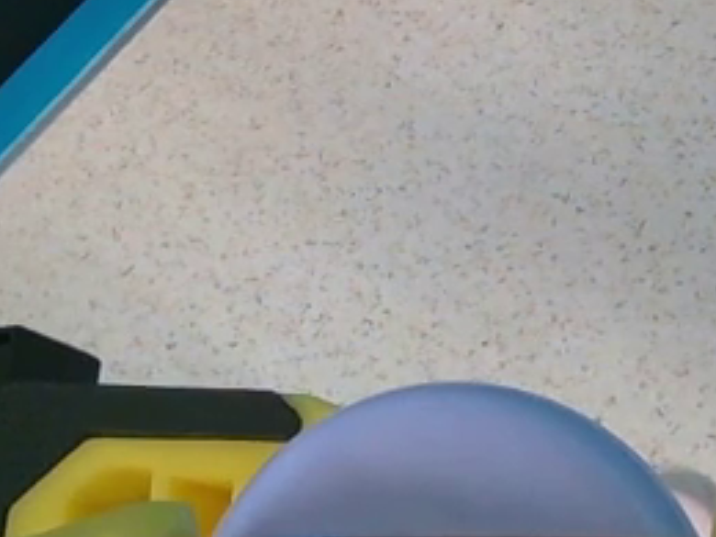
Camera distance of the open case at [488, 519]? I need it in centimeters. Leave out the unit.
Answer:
9.5
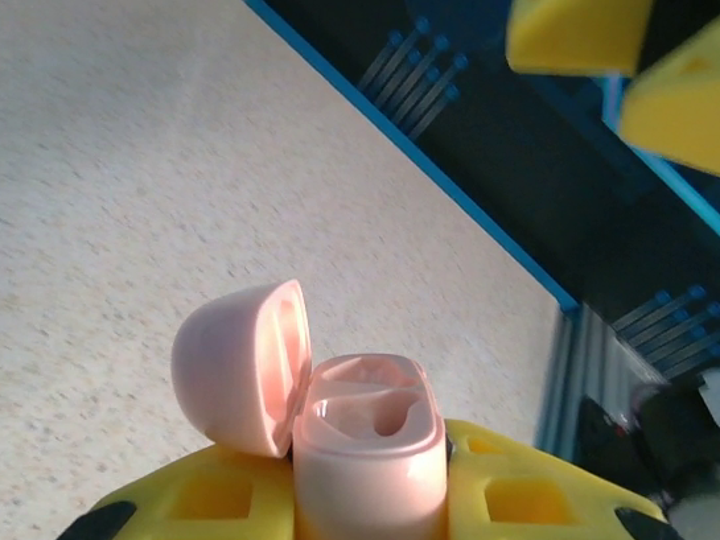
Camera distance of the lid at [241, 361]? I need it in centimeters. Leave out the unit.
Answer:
6.5
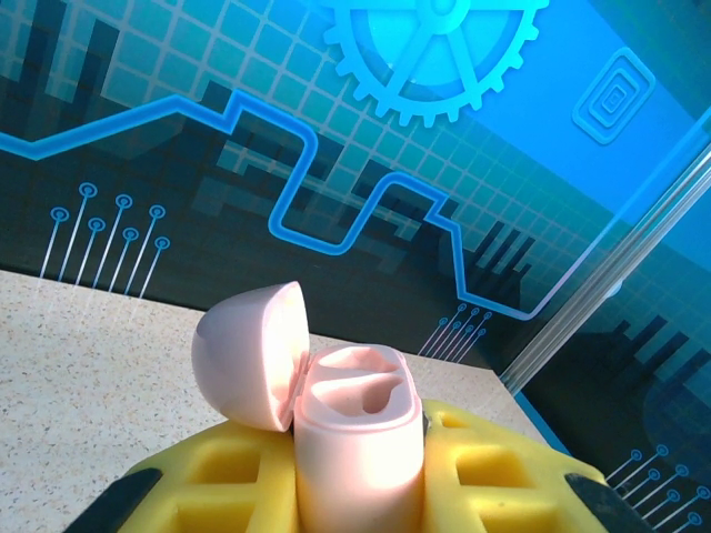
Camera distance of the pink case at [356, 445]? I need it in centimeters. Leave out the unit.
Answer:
5.9
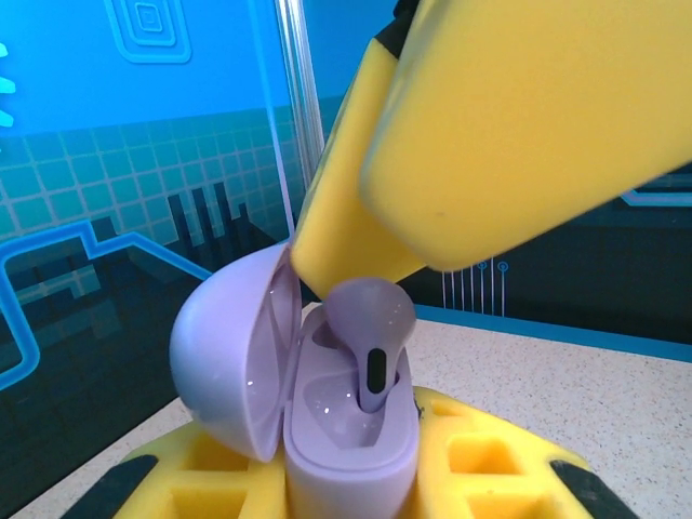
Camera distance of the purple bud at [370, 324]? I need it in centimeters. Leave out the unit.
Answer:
7.1
